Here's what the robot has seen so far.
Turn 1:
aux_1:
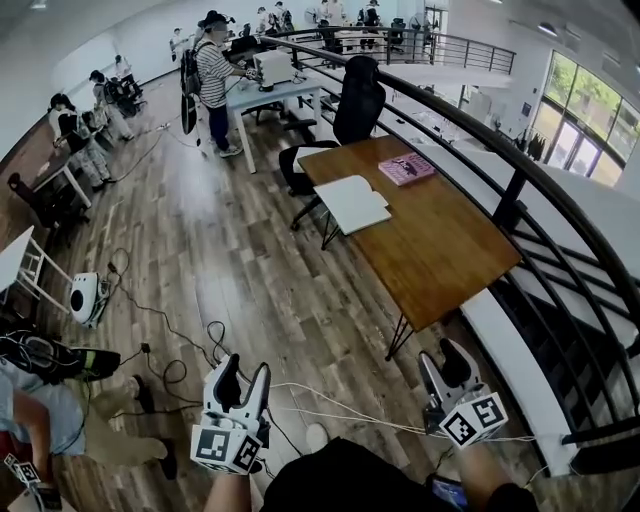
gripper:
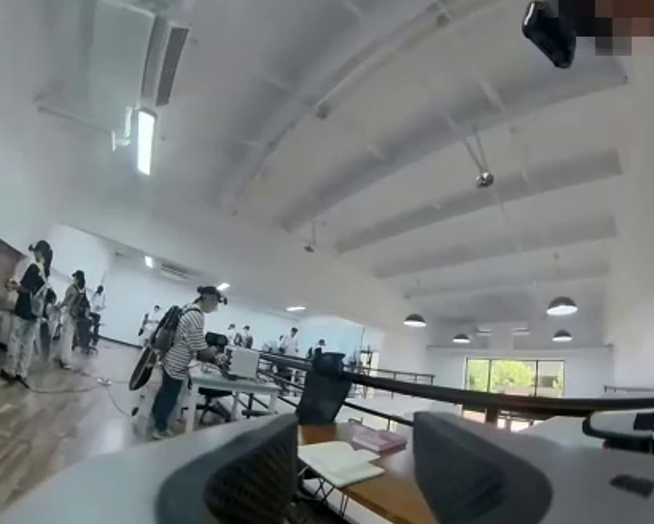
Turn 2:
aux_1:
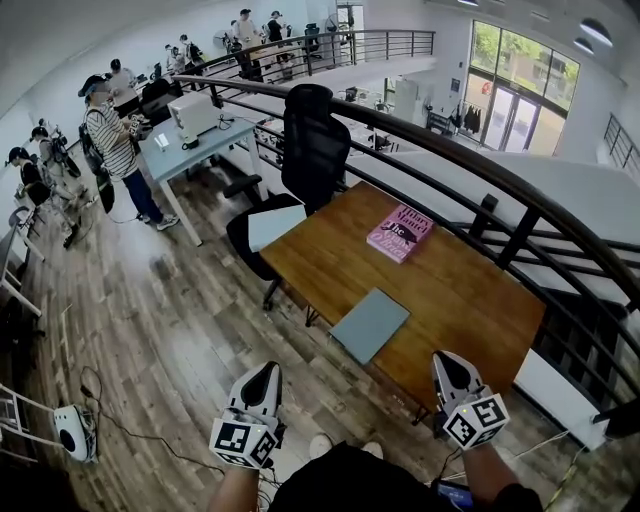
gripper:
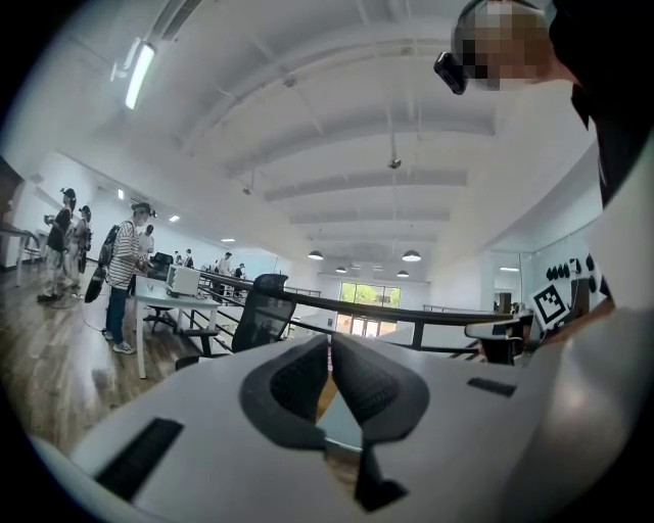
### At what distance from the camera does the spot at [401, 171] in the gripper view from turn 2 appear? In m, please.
2.88 m.

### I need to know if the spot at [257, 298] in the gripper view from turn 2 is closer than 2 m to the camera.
Yep.

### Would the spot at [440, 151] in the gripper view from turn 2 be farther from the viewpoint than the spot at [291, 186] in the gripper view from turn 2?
Nope.

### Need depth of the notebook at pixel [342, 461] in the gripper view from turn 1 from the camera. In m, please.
0.61 m.

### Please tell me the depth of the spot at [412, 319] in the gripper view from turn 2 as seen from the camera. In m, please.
0.85 m.

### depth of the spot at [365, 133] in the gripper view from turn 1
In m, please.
2.76 m.

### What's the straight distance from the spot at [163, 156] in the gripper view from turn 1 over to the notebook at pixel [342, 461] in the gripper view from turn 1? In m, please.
4.31 m.

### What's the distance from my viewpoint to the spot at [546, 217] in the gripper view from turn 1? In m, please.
3.02 m.

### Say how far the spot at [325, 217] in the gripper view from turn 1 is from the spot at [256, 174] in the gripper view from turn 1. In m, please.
1.65 m.

